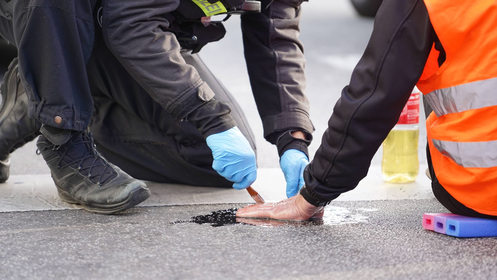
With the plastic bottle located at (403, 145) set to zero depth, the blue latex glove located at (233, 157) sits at -0.39 metres.
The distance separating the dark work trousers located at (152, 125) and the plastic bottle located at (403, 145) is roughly 0.63 metres.
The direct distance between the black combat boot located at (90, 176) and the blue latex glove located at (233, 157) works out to 0.29 metres.
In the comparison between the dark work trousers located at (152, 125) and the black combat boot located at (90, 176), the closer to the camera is the black combat boot.
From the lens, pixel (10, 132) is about 1.74 metres away.
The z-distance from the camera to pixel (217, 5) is 1.61 metres.
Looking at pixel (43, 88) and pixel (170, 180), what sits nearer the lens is pixel (43, 88).
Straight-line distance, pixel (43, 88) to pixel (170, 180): 0.46 metres.
